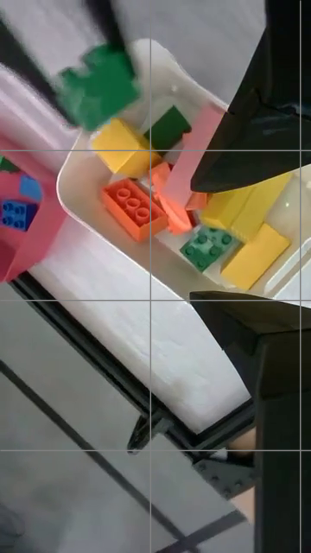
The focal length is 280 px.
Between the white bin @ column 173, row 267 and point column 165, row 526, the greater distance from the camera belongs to point column 165, row 526.
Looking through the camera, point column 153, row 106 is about 27 centimetres away.
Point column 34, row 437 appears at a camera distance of 166 centimetres.
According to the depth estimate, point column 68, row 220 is 33 centimetres from the camera.
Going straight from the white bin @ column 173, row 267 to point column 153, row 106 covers 16 centimetres.
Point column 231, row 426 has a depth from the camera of 32 centimetres.
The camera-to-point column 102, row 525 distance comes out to 170 centimetres.
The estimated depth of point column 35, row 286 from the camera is 35 centimetres.
